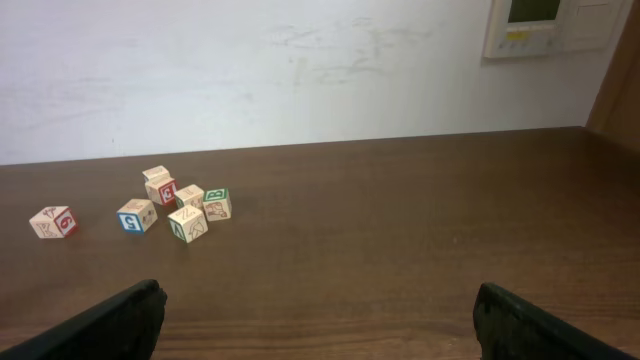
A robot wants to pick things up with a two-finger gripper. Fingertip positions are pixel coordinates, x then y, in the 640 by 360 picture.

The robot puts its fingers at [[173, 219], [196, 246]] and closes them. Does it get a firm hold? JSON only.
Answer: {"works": true}

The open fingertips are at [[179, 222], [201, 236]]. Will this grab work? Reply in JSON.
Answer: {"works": true}

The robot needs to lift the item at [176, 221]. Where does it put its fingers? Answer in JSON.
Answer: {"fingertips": [[177, 240], [208, 222]]}

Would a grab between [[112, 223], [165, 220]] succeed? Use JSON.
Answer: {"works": true}

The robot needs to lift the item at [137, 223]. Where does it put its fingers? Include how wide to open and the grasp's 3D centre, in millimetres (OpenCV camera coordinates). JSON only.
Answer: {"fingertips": [[114, 224], [165, 217]], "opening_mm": 64, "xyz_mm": [-231, 55, 420]}

